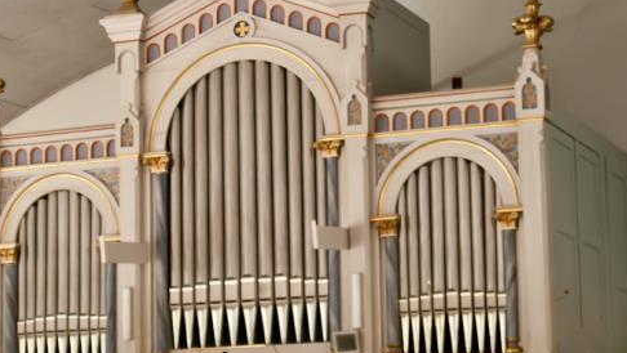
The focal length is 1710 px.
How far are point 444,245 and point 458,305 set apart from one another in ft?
1.59

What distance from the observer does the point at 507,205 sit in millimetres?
12809

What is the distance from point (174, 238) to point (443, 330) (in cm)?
238

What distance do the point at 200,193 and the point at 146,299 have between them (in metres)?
0.96

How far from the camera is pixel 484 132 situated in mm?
13005

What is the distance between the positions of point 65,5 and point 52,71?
148 cm

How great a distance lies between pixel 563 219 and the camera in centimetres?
1318

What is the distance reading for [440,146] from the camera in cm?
1311

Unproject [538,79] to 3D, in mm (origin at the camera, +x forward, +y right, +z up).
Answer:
(12847, 1688, 730)

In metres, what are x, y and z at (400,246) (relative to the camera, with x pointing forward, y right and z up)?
(13.15, 0.67, -0.54)

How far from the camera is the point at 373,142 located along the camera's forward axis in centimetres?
1338

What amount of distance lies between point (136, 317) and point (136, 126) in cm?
156

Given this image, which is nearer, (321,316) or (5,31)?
(321,316)

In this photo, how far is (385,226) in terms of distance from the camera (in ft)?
43.2

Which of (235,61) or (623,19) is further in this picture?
(623,19)

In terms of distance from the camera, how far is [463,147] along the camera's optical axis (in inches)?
513

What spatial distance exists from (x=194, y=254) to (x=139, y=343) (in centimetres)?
83

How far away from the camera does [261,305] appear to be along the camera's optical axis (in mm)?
13393

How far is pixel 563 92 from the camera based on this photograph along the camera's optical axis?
55.8ft

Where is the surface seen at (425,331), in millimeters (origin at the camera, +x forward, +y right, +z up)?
(12933, 841, -1172)

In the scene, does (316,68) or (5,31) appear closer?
(316,68)
